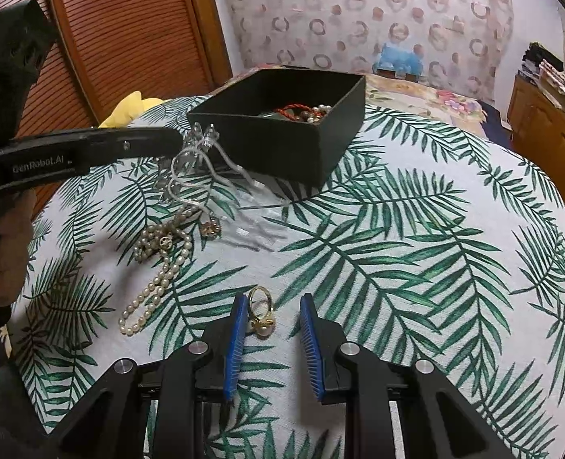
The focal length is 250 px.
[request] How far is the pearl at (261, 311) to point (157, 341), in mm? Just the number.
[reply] 70
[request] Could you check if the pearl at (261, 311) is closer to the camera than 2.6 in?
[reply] no
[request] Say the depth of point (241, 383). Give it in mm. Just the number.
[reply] 111
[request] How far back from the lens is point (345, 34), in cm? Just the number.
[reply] 145.2
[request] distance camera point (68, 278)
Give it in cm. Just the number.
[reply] 17.1
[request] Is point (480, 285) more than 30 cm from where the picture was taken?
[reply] no
